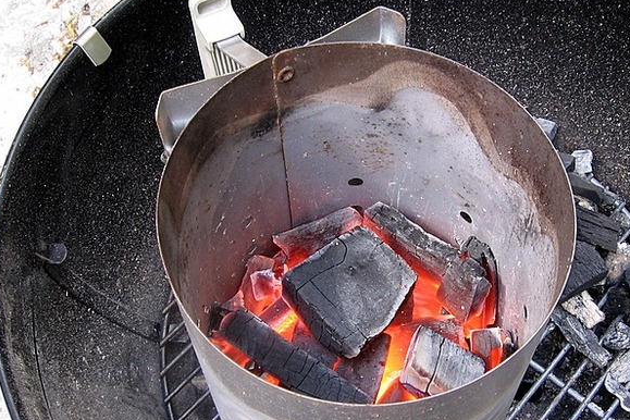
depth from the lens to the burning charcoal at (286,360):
67.2 centimeters
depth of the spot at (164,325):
77.5 centimeters
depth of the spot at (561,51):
83.2 centimeters
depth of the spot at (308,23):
82.9 centimeters
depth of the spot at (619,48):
81.4 centimeters
